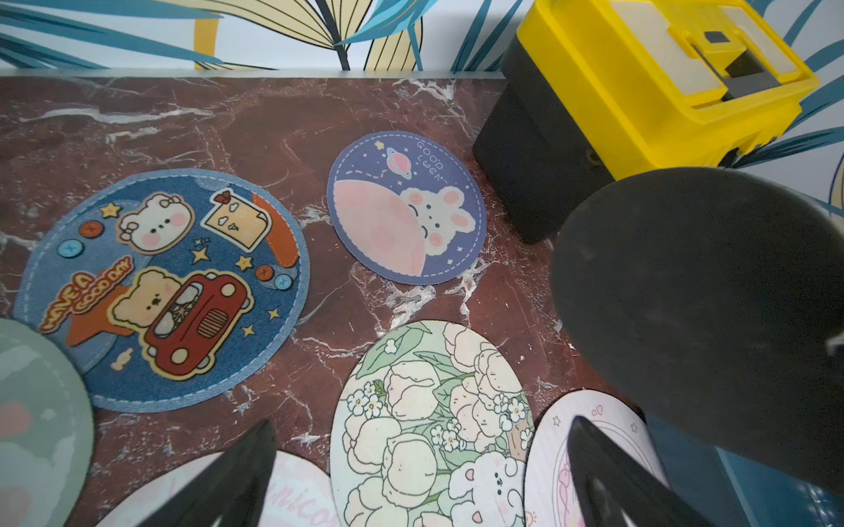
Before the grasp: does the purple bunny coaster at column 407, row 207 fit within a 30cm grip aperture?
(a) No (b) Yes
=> (b)
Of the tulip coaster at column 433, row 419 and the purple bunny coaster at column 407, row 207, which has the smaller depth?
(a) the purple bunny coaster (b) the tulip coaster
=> (b)
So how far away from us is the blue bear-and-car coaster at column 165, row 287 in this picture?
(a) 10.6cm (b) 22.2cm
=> (b)
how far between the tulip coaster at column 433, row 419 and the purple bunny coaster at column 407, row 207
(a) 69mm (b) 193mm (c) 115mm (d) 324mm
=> (b)
